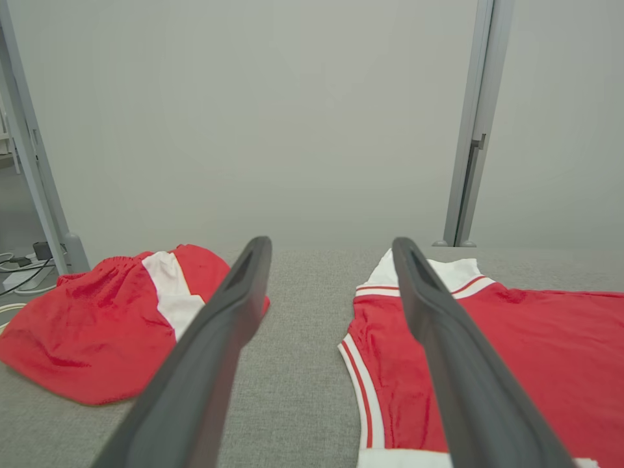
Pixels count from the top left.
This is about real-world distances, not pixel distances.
[INFO] point (448, 153) distance from point (277, 320): 22.1 inches.
[INFO] distance from point (491, 57) to point (223, 188): 25.6 inches.
[INFO] point (277, 320) depth estimate: 12.8 inches.
[INFO] estimated depth of point (491, 57): 23.3 inches.
[INFO] nearer item, point (188, 230) vs point (34, 335): Point (34, 335).
[INFO] distance camera to point (448, 153): 26.8 inches.
